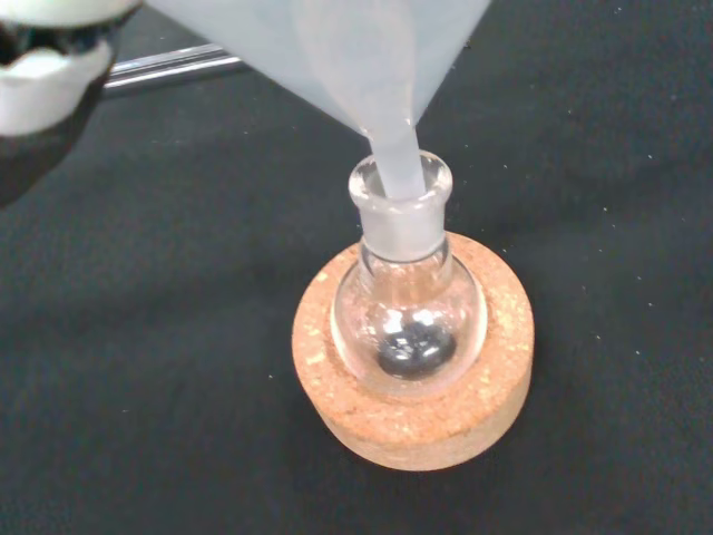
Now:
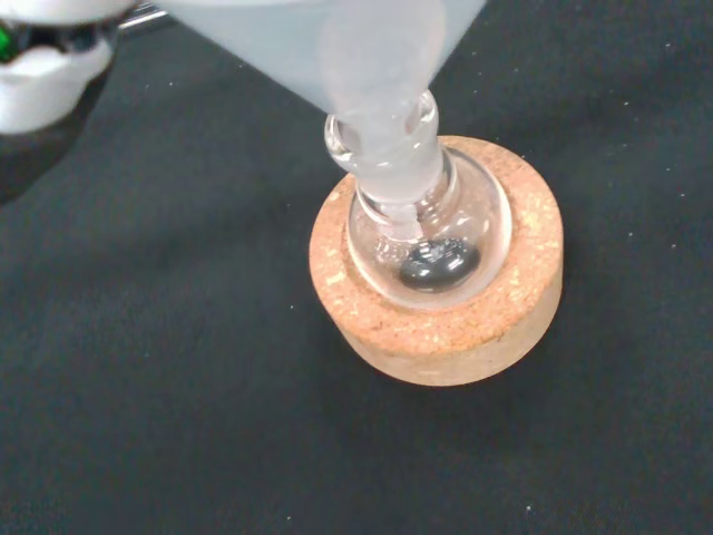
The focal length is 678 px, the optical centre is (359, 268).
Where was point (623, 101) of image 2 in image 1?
[602, 207]
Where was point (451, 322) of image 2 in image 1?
[421, 413]
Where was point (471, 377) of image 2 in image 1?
[436, 465]
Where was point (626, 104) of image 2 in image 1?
[605, 210]
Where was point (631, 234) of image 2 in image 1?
[598, 337]
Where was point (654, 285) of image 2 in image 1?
[617, 390]
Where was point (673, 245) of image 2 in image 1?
[637, 352]
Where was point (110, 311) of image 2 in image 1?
[93, 363]
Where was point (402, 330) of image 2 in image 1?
[374, 417]
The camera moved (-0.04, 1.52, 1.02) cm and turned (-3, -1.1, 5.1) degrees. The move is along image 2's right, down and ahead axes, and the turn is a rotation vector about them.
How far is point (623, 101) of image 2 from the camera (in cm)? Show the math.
Same point in image 1: (602, 207)
Lens distortion: small
Corrected for the turn = (602, 207) rotated by (3, 1.1, -5.1) degrees = (610, 148)
Disparity in y = 148 - 101 = 47 px
Pixels from centre = 148 - 268 = -120 px
Depth = (focal length * move down - pixels from centre * move ahead) / disparity = (678 * 1.52 - (-120) * 1.02) / 47 = (1030.56 - (-122.4)) / 47 = 1152.96 / 47 = 24.5 cm
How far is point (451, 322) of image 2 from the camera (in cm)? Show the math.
Same point in image 1: (421, 413)
Lens distortion: small
Corrected for the turn = (421, 413) rotated by (3, 1.1, -5.1) degrees = (444, 370)
Disparity in y = 370 - 322 = 48 px
Pixels from centre = 370 - 268 = 102 px
Depth = (focal length * move down - pixels from centre * move ahead) / disparity = (678 * 1.52 - 102 * 1.02) / 48 = (1030.56 - 104.04) / 48 = 926.52 / 48 = 19.3 cm
